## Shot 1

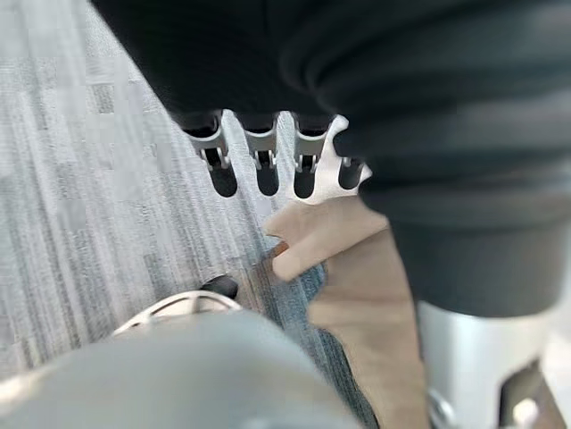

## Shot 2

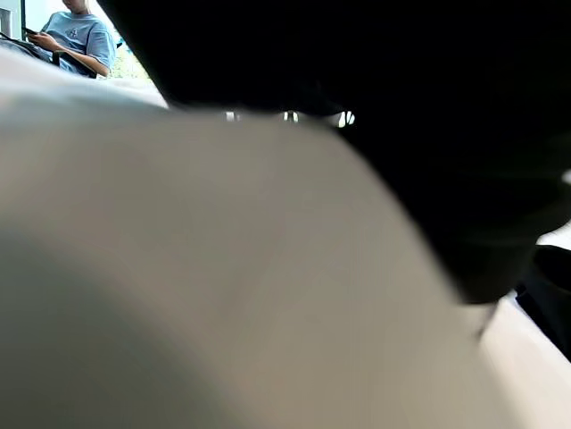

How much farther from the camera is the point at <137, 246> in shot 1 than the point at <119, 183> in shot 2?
0.450 metres

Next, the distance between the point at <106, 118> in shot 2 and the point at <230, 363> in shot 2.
about 0.100 metres

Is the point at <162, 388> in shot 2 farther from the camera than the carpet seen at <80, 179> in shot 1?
no

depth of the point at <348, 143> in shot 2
about 0.094 metres

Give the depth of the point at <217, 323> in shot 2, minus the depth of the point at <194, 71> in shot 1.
0.033 metres

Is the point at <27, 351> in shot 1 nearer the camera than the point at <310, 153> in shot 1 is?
no

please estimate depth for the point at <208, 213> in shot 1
about 0.587 metres

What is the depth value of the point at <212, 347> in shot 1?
about 0.175 metres

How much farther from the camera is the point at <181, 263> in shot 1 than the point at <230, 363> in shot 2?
0.444 metres

